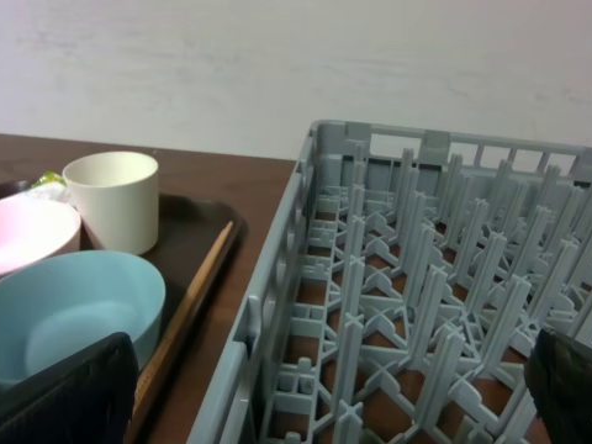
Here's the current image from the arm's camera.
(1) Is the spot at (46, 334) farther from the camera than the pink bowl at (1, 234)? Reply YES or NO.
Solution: NO
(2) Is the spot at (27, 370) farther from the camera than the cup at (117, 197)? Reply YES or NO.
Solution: NO
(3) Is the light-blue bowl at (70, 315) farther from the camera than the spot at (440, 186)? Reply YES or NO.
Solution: NO
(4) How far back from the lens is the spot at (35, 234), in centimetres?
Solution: 38.8 cm
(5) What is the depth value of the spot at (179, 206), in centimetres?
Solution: 47.1 cm
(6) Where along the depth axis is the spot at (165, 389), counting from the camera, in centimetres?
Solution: 27.4 cm
